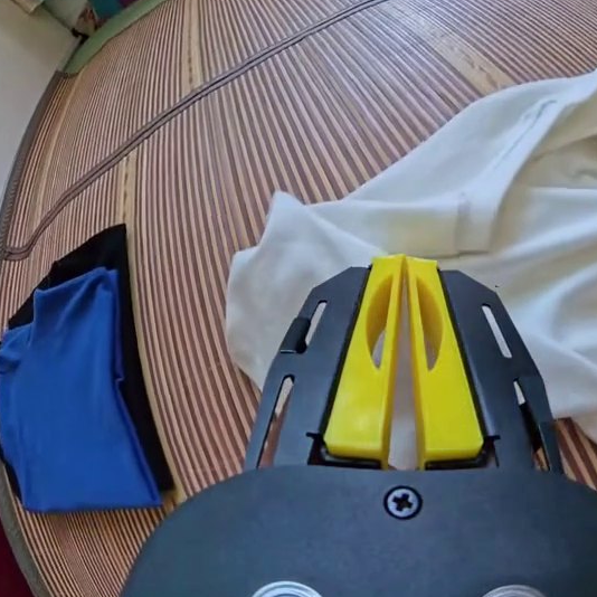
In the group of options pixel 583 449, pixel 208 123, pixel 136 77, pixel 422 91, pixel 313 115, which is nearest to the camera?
pixel 583 449

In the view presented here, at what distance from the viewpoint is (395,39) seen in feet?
1.119

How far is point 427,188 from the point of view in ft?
0.785

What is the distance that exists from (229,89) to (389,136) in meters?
0.311

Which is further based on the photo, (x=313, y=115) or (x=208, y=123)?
(x=208, y=123)

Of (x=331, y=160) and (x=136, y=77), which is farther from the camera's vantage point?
(x=136, y=77)

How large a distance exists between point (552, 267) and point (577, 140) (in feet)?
0.505

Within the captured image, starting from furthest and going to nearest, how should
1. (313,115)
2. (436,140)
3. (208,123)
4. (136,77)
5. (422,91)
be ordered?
(136,77) → (208,123) → (313,115) → (422,91) → (436,140)

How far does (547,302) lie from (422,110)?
25.2 cm

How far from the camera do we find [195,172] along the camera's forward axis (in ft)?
1.365

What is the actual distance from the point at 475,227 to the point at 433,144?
10.1cm

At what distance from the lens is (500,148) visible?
23.1cm

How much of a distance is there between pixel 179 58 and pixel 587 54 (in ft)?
2.572

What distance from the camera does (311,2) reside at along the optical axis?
0.459m

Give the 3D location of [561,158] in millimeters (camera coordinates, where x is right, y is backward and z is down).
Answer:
(244, -205, -133)

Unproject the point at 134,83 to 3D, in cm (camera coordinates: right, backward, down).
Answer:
(-43.6, -62.0, -48.4)

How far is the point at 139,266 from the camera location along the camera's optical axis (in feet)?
1.384

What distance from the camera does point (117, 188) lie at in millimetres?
508

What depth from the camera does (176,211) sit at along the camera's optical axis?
41.1 centimetres

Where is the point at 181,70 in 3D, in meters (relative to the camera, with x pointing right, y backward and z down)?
(-0.278, -0.544, -0.449)

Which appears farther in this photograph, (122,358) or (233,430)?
(122,358)

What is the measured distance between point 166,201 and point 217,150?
10.2 centimetres

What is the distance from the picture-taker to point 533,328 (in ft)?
0.617
